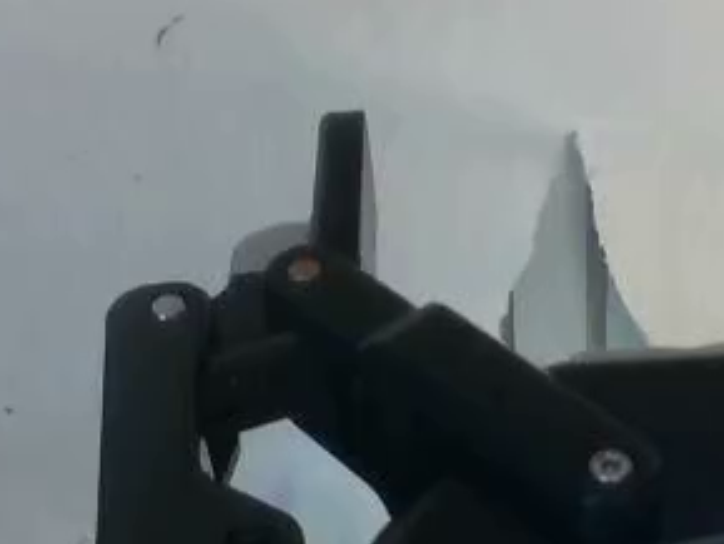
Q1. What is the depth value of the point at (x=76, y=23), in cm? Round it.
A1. 57

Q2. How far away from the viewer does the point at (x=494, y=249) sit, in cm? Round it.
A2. 62

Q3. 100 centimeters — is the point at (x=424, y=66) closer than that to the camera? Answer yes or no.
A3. yes

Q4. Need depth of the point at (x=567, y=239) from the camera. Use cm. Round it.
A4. 62

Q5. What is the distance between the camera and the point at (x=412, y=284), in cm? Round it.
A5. 63

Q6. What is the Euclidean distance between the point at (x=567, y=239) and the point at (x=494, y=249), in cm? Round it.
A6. 3

